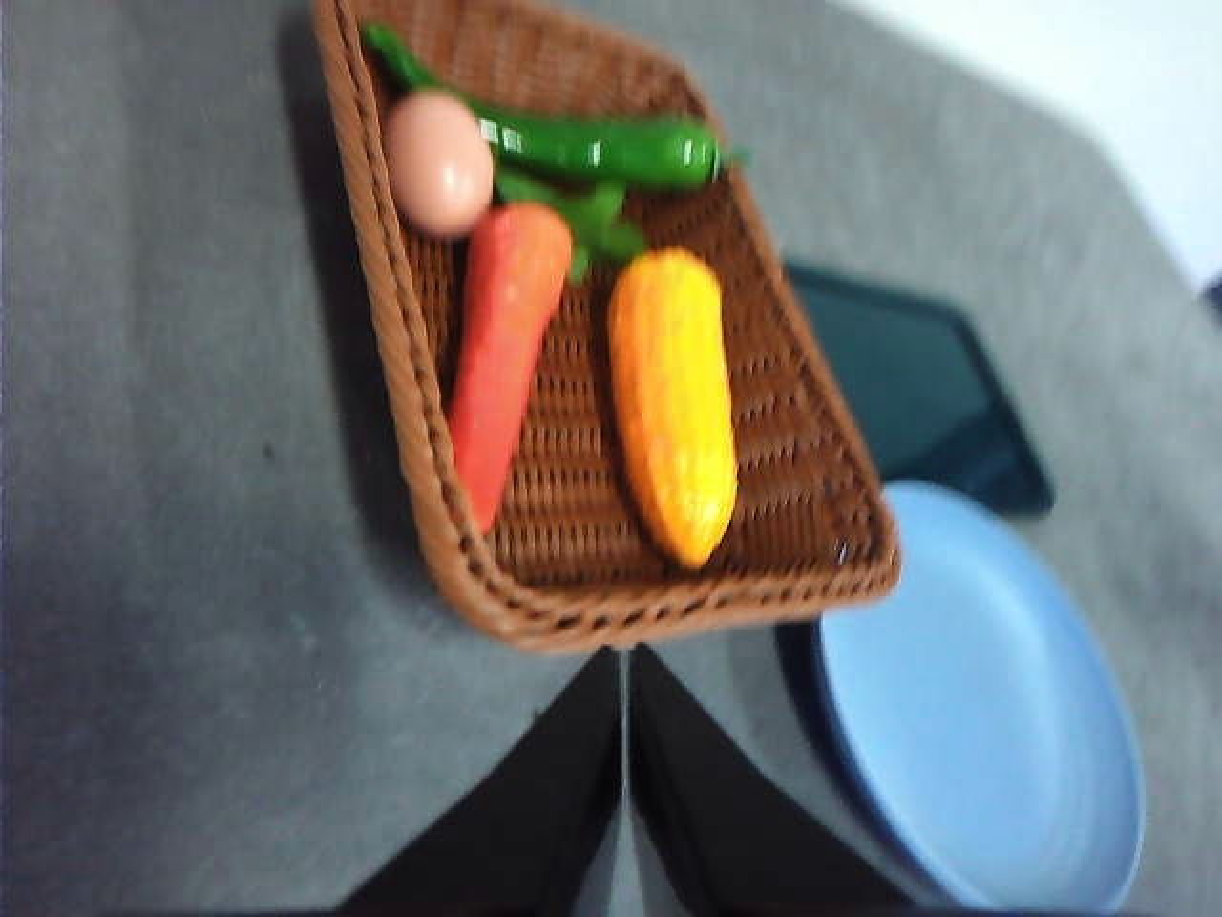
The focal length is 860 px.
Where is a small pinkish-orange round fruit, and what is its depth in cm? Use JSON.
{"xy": [442, 161], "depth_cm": 32.9}
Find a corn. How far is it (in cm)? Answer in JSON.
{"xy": [673, 402], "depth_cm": 32.6}
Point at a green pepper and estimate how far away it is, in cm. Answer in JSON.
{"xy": [594, 146], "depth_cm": 39.3}
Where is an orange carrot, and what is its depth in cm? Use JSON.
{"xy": [501, 352], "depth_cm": 30.7}
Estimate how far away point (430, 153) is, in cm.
32.8
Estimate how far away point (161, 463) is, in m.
0.268
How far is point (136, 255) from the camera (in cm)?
29.7
